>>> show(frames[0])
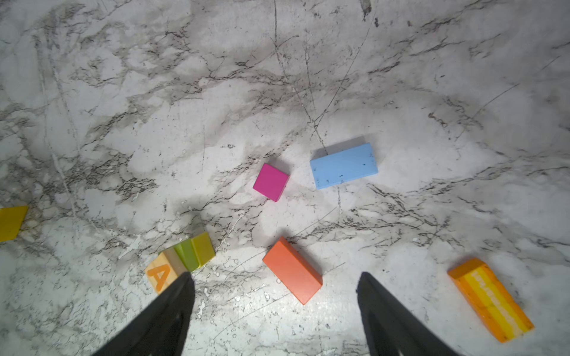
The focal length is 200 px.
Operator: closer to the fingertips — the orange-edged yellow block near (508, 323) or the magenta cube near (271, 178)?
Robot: magenta cube
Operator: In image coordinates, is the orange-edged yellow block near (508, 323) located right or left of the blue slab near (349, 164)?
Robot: right
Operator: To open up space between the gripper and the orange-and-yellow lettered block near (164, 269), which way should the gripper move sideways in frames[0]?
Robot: right
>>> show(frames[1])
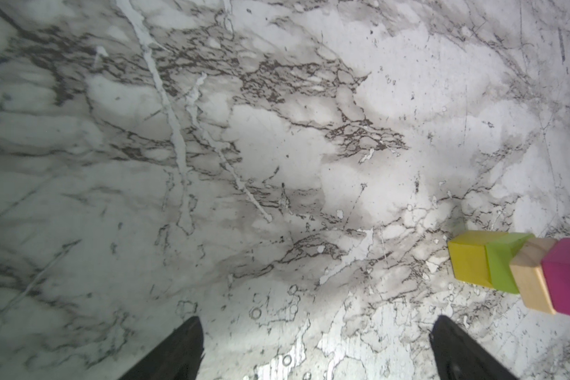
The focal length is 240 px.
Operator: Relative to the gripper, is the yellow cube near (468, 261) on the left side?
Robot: nope
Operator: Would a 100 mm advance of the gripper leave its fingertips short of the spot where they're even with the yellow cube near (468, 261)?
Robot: nope
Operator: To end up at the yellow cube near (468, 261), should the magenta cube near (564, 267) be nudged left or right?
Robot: left
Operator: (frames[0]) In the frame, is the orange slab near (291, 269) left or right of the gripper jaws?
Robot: right
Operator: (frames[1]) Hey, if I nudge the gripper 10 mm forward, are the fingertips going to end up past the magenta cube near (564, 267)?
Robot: nope
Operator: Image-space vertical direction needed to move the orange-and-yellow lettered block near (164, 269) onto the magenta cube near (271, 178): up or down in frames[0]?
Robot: up
